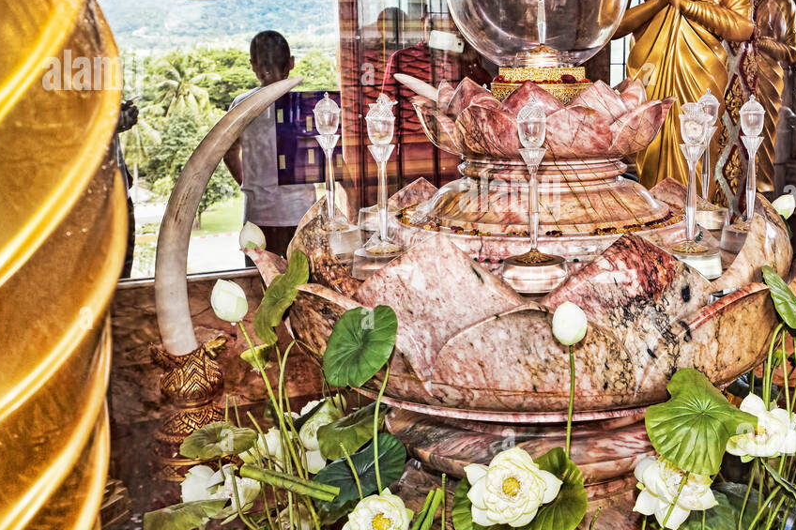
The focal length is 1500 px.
* **max dimension of the crystal lotus bud ornament at (752, 146):** 1 ft.
* **max dimension of the glass stem ornament at (382, 156):** 1 ft.
* **est. distance the glass stem ornament at (382, 156) to the crystal lotus bud ornament at (752, 146):** 3 ft.
* **the artificial flower arrangement distance from viewpoint:** 9 ft.
